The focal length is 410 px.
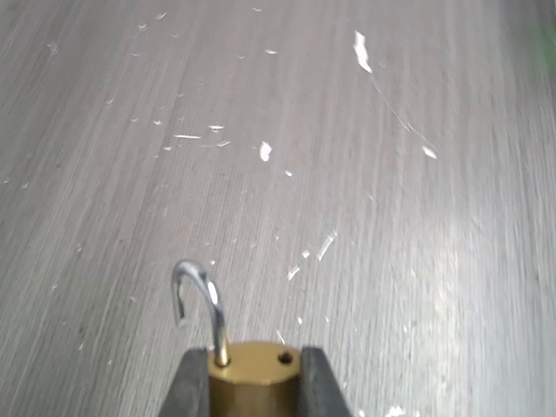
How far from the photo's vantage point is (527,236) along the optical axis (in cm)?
27.9

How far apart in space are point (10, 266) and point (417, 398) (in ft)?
0.829

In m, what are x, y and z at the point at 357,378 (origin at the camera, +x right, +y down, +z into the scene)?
(0.043, 0.086, 0.249)

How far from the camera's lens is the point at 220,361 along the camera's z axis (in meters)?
0.095

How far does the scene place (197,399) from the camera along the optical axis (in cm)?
8.1

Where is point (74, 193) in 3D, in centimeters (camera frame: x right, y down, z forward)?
(-13.9, -1.1, 27.0)

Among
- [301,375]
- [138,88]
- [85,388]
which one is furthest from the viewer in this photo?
[138,88]

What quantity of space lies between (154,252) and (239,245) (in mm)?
54

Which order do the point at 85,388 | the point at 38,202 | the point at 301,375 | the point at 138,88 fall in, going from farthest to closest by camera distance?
the point at 138,88 → the point at 38,202 → the point at 85,388 → the point at 301,375

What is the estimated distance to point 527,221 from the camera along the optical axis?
0.282 metres

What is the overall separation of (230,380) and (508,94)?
0.307 m

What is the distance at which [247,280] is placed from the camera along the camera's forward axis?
0.261 metres

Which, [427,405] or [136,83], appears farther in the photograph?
[136,83]

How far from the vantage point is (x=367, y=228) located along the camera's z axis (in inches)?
10.81

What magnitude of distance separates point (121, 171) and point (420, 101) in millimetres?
222

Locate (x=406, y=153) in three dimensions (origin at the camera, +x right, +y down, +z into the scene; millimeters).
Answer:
(89, -38, 292)

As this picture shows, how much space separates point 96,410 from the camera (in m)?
0.236

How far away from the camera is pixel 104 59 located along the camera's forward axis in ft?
0.995

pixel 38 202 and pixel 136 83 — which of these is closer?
pixel 38 202

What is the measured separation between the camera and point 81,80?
0.974 feet

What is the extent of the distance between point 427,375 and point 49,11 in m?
0.373

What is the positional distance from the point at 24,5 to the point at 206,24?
160 millimetres

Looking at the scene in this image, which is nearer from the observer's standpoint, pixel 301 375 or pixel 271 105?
pixel 301 375
